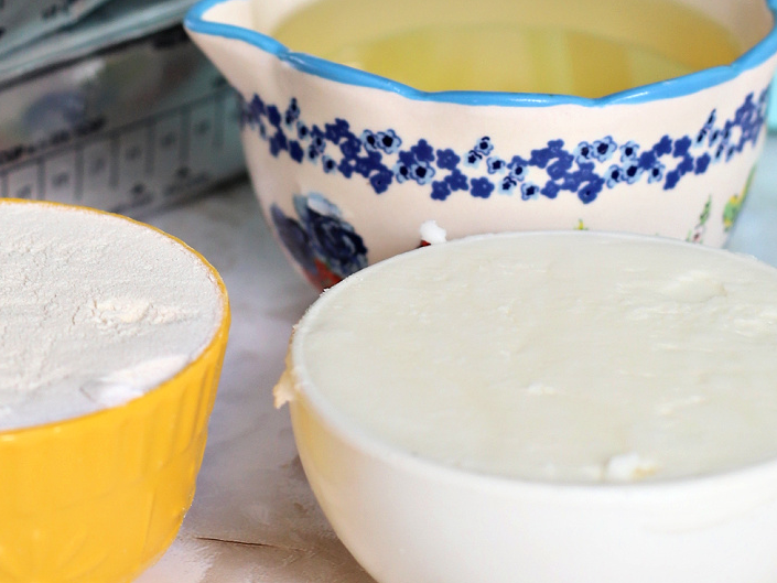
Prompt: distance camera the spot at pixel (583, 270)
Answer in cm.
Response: 37.9 cm.

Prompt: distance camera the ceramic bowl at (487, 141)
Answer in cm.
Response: 39.3 cm.

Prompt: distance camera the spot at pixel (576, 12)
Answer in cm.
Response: 45.3 cm.

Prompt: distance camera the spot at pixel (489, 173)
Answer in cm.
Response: 39.6 cm.

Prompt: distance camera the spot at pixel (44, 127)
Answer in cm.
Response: 45.2 cm.

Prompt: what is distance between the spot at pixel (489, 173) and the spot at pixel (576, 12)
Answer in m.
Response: 0.068 m.

